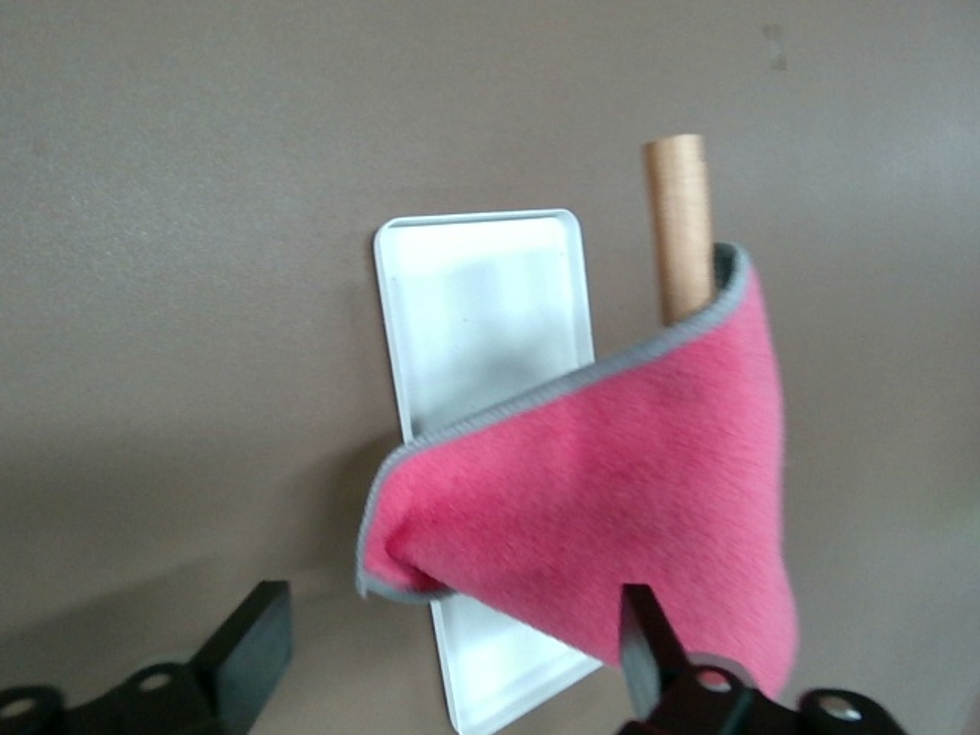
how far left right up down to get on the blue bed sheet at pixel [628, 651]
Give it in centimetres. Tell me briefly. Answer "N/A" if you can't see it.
N/A
